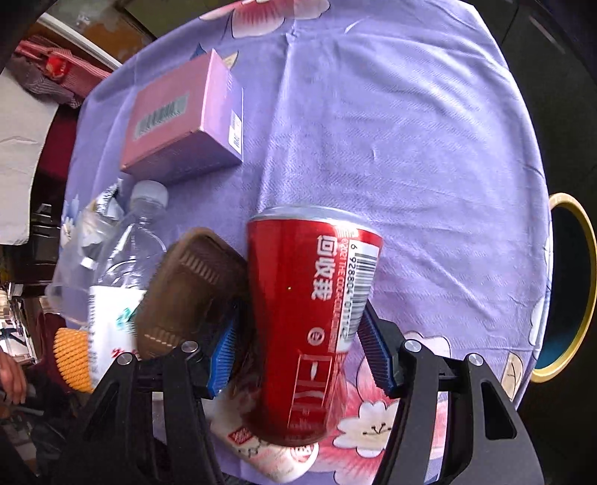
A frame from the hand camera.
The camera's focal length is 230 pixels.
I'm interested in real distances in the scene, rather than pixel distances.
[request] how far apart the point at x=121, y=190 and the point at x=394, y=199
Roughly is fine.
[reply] 0.25 m
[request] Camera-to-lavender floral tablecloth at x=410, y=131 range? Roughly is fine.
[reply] 0.13 m
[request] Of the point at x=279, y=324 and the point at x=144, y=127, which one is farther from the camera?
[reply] the point at x=144, y=127
